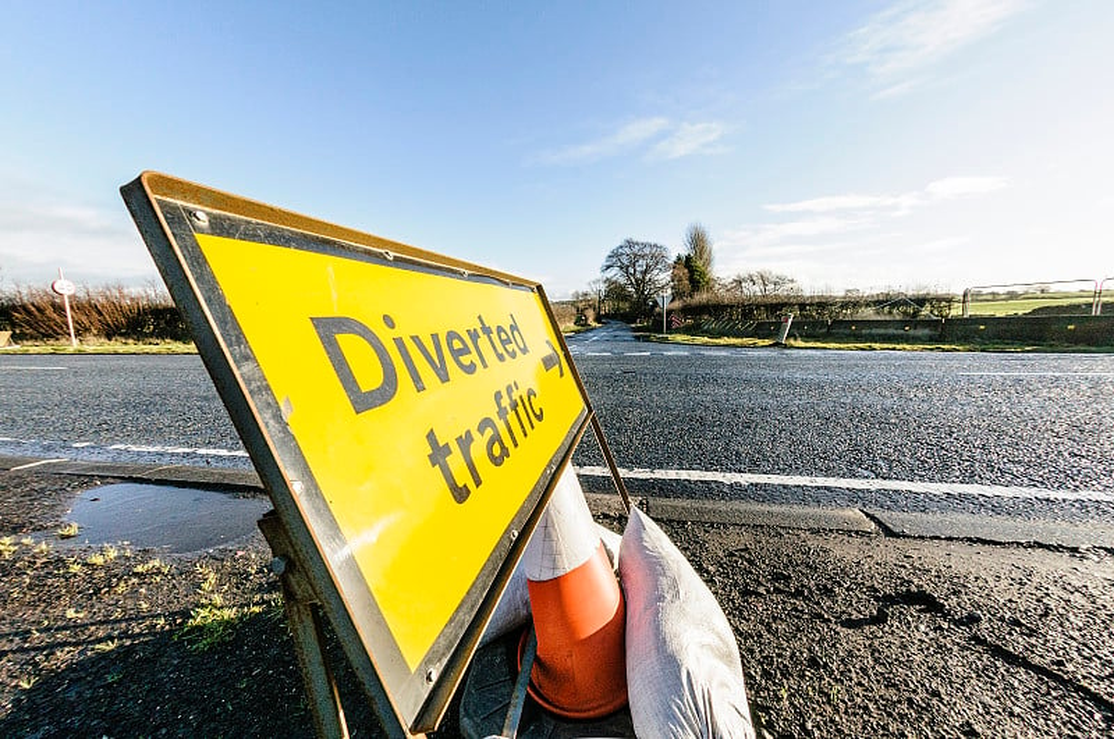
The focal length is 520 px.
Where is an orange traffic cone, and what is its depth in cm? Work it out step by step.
Position in the image: (575, 610)
Edges: (561, 473), (586, 716)
Apparent size = √((586 - 561)² + (716 - 473)²) = 244 px
Physical size ≈ 61.1 cm
Depth = focal length × physical size / apparent size = 520 × 61.1 / 244 = 130.2 cm
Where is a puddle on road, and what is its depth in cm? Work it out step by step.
Position in the image: (160, 517)
Edges: (66, 517), (269, 508)
Apparent size = √((269 - 66)² + (517 - 508)²) = 203 px
Physical size ≈ 85.7 cm
Depth = focal length × physical size / apparent size = 520 × 85.7 / 203 = 219.5 cm
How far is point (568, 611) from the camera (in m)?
1.295
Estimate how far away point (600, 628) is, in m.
1.315
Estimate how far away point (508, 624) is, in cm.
146.4
